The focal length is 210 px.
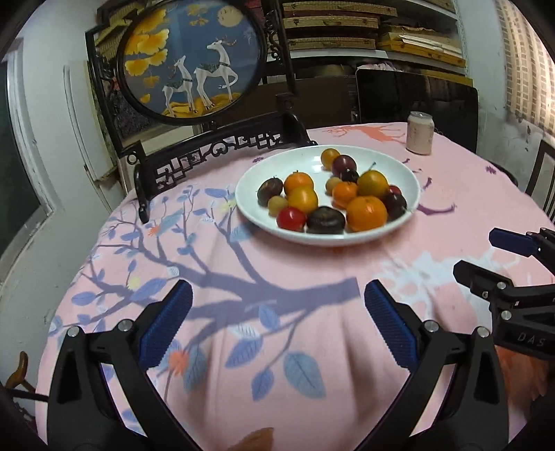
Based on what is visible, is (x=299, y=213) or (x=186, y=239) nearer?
(x=299, y=213)

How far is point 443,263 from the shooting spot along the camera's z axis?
0.174m

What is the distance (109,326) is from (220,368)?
0.514 ft

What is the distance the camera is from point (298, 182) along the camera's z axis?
10.77 inches

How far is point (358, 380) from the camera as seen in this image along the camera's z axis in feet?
0.379

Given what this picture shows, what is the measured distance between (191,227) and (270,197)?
12.4cm

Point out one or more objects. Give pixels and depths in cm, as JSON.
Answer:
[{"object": "pale can", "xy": [420, 132], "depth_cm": 35.3}, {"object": "white plate", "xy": [263, 173], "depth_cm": 34.5}, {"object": "round deer screen", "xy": [194, 59], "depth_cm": 29.8}]

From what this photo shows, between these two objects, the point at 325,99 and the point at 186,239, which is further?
the point at 325,99

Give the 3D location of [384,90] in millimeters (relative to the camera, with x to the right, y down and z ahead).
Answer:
(568, -693, 877)

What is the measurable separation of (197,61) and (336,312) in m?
0.455

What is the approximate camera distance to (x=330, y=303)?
17.4cm

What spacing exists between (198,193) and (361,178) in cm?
27.5

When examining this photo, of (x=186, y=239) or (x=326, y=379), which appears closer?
(x=326, y=379)

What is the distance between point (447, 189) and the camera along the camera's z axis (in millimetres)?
267

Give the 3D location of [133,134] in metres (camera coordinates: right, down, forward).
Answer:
(-0.953, -0.564, 1.091)

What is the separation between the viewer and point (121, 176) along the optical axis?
1.087 m

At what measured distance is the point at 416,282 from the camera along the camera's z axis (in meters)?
0.169

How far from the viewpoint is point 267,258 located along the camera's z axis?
0.227m
